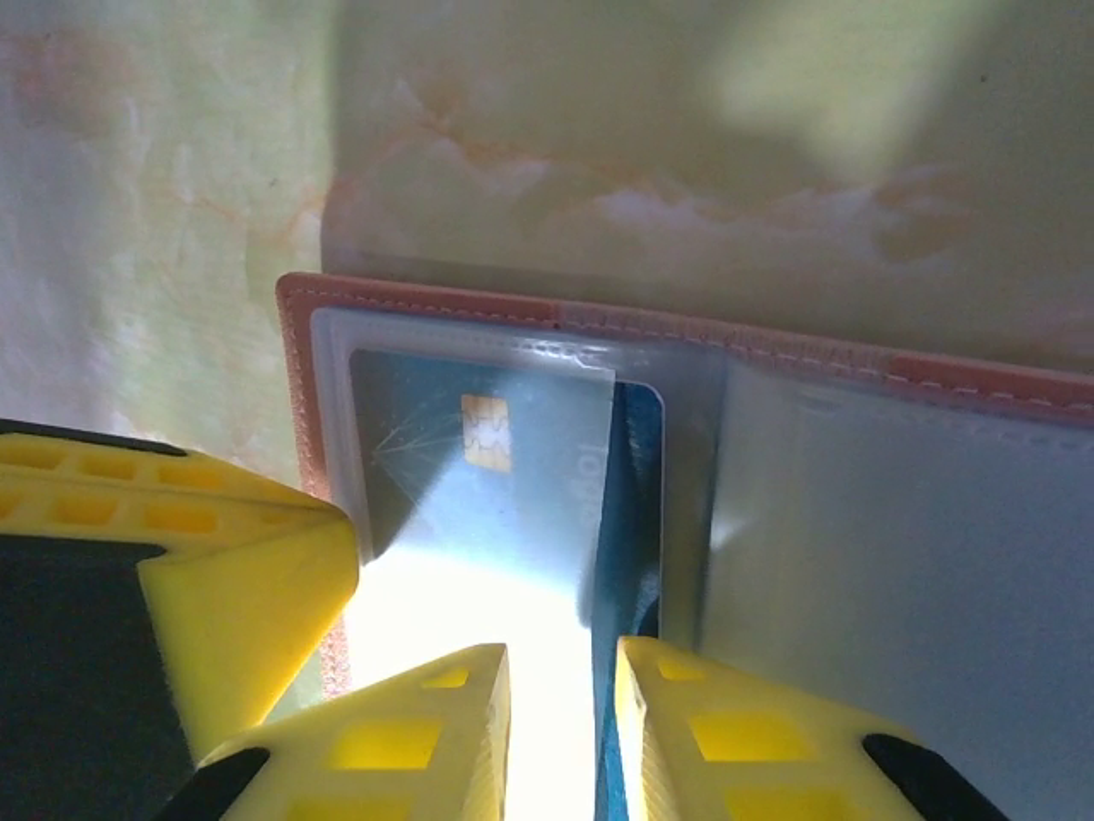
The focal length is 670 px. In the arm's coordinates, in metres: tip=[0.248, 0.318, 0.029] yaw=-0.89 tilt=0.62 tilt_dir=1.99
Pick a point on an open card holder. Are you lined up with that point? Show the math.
Open card holder: at (718, 496)
Where the gripper would land if it went straight down: (601, 635)
Gap right in the picture ≈ 0.017 m
Gap up in the picture ≈ 0.026 m
Picture right, in the arm's axes = (cos(yaw), sin(yaw)) = (cos(-0.89), sin(-0.89)) = (0.629, -0.777)
Picture up, in the arm's axes = (-sin(yaw), cos(yaw)) = (0.777, 0.629)
Move = gap right * picture right + gap up * picture up = 0.017 * (0.629, -0.777) + 0.026 * (0.777, 0.629) = (0.031, 0.003) m
Target = tip + move = (0.248, 0.318) + (0.031, 0.003) = (0.279, 0.321) m
Length of the move = sqrt(0.031^2 + 0.003^2) = 0.031 m
Lined up (within 0.02 m)? 0.031 >= 0.02, so no
